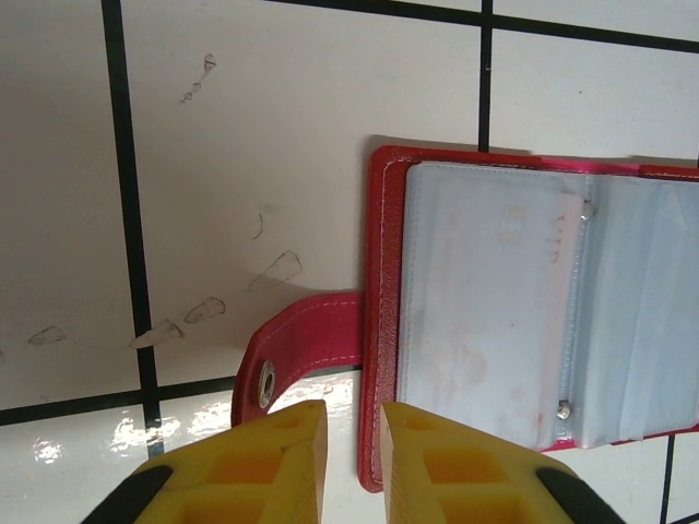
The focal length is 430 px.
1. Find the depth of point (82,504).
109 mm
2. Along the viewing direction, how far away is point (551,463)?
64 mm
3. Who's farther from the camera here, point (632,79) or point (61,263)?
Point (632,79)
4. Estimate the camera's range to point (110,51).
97 mm
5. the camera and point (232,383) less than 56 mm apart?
No
